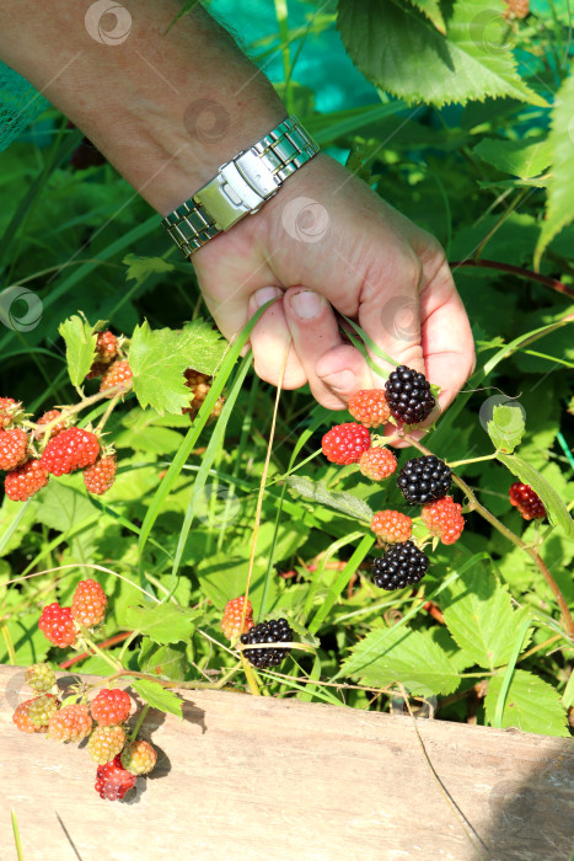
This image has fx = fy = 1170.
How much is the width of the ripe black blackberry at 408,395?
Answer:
21 millimeters
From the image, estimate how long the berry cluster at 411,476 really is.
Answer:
76 millimeters
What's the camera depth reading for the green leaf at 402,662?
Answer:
475 millimeters
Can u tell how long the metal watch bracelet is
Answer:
66 millimeters
